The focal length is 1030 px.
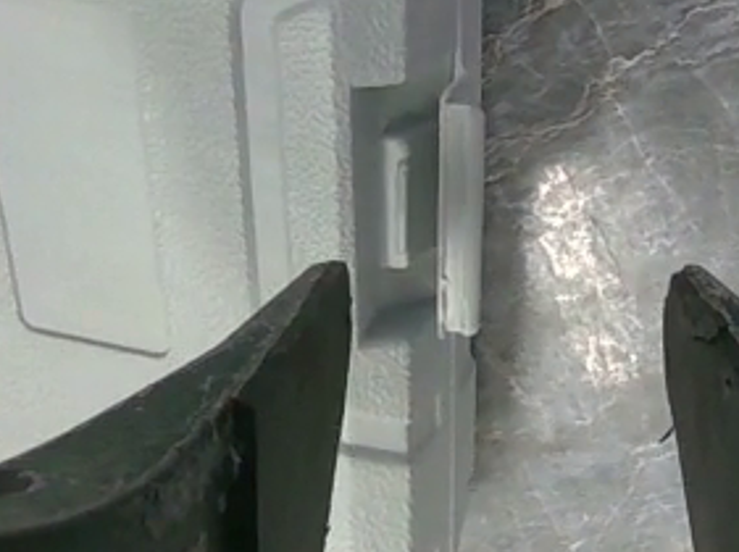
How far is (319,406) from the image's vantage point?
0.126 meters

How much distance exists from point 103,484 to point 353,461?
106 millimetres

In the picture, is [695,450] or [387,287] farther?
[387,287]

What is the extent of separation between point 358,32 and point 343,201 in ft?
0.087

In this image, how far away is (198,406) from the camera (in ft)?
0.324

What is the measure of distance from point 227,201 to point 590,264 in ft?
0.244

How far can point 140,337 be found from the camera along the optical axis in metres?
0.191

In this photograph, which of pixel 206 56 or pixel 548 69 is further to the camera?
pixel 548 69

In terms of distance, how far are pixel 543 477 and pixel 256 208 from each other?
10.1 centimetres

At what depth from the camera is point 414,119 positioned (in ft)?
0.522

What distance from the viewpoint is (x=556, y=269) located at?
20.6 centimetres

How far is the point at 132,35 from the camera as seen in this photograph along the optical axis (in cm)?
16.2

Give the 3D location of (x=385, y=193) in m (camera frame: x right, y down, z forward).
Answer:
(0.003, -0.013, 0.162)

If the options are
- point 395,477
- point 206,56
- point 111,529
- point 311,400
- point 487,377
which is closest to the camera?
point 111,529

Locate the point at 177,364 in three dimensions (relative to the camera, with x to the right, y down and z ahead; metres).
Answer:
(-0.033, 0.015, 0.191)

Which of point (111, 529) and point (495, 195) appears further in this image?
point (495, 195)

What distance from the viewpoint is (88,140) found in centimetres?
17.6

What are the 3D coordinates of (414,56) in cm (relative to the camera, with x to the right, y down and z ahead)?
(0.7, -3.3, 15.2)

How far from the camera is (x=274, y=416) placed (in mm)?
104

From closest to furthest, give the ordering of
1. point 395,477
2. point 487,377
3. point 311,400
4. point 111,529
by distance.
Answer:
1. point 111,529
2. point 311,400
3. point 395,477
4. point 487,377

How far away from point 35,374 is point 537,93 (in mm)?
108

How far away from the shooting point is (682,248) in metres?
0.193

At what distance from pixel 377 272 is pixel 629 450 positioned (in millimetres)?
84
